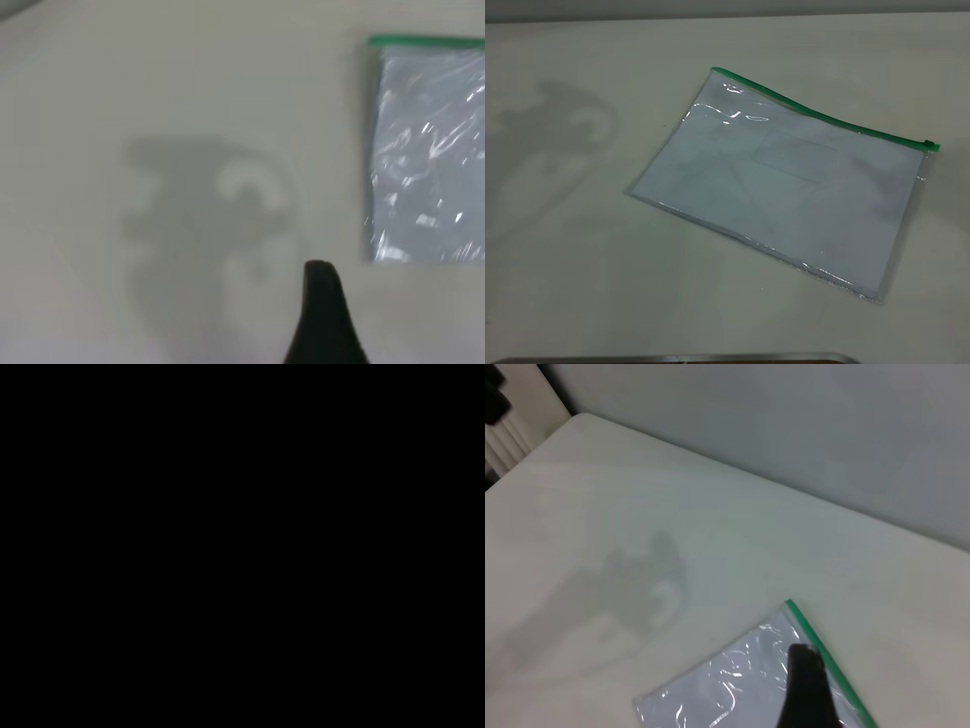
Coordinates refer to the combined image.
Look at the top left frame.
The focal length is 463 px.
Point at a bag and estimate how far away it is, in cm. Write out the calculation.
Location: (432, 151)
Opposite edges: (424, 36), (424, 264)
Size in the image = 264 − 36 = 228 px
True size ≈ 24.0 cm
Distance from the camera = focal length × true size / size in the image = 463 × 24.0 / 228 = 48.7 cm
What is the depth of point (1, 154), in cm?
45.0
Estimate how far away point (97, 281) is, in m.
0.463
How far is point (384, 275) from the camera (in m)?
0.493
